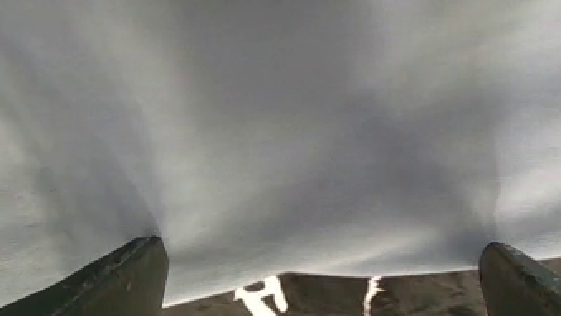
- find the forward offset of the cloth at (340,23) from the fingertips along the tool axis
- Roughly 2.2cm.
